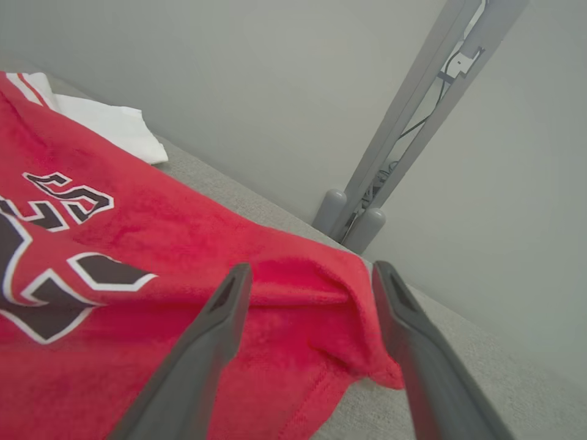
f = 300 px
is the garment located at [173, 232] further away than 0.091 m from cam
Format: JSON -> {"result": true}
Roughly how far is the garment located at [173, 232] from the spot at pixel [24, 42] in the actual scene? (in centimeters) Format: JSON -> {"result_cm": 70}
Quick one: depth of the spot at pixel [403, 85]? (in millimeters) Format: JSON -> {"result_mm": 387}
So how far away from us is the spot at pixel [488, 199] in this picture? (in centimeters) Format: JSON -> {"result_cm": 43}
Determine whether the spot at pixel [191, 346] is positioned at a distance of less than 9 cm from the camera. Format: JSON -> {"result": true}
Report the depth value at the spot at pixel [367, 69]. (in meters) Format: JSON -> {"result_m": 0.39}
